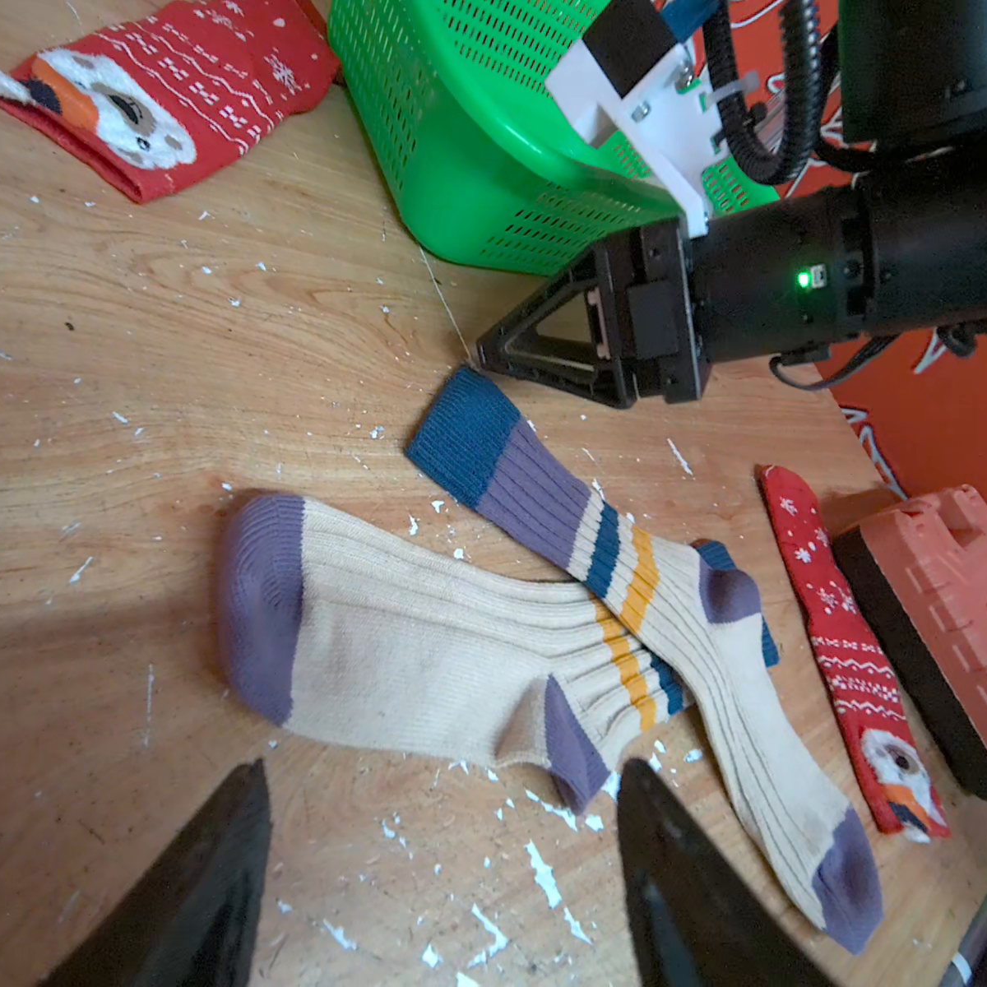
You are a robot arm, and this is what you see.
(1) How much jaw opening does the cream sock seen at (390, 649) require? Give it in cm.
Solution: Looks like 7.4 centimetres.
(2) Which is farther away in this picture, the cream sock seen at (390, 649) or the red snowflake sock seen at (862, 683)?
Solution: My answer is the red snowflake sock.
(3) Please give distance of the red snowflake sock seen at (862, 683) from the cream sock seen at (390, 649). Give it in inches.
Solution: I get 13.6 inches.
